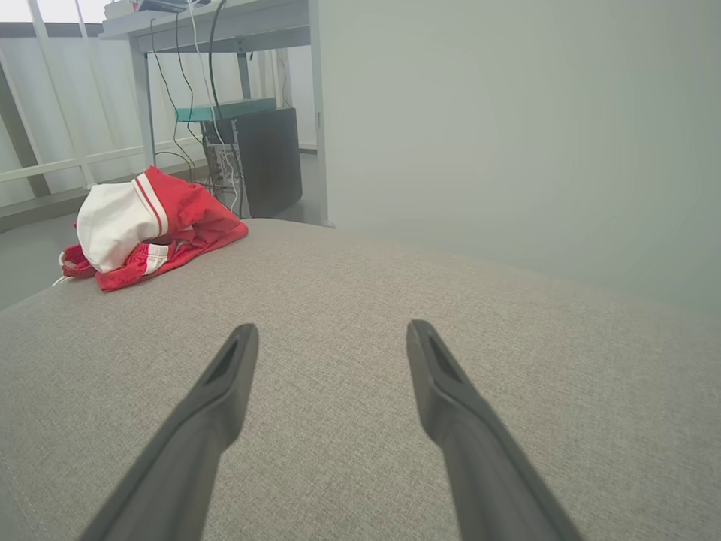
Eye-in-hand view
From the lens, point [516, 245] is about 0.77 m away.
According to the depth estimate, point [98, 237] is 0.41 m from the camera.
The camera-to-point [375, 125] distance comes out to 0.85 m.
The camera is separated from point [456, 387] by 0.08 m.
